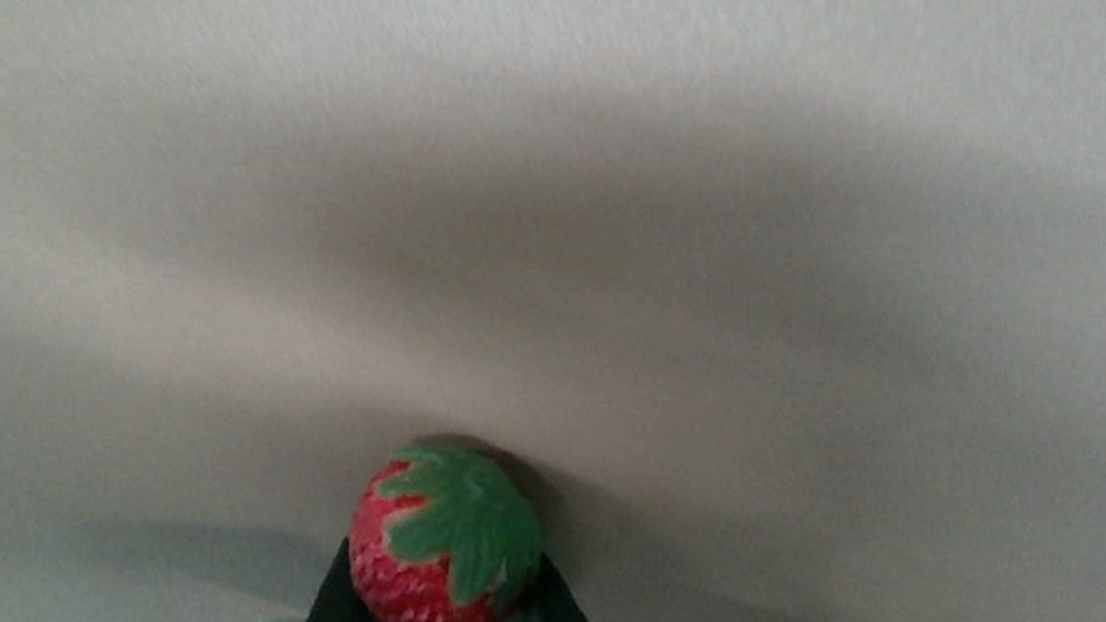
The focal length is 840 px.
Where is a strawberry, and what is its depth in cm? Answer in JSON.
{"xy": [445, 540], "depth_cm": 12.5}
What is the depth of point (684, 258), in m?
0.135
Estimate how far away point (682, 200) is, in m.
0.132
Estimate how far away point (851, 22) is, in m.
0.123
